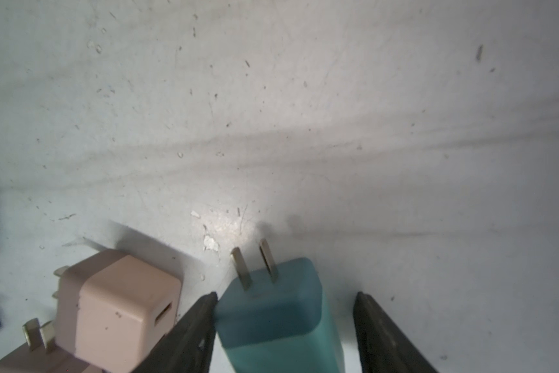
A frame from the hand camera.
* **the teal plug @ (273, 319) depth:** 7cm.
